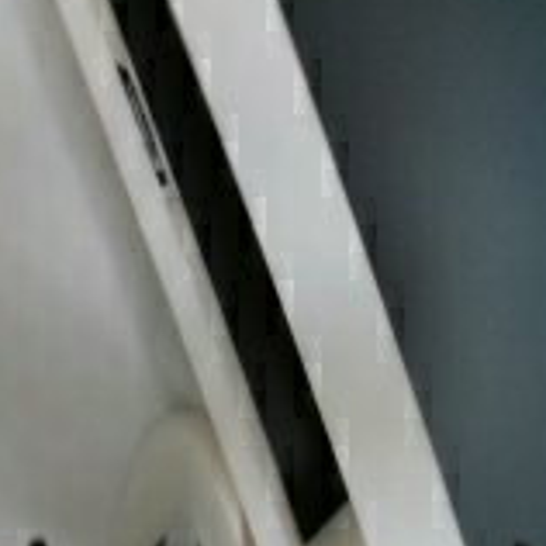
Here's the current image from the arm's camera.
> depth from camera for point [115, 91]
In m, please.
0.129
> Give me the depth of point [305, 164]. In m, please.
0.125
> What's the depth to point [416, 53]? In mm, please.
153
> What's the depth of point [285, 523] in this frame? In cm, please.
14.1
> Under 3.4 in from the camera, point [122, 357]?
No
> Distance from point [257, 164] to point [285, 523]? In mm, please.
53
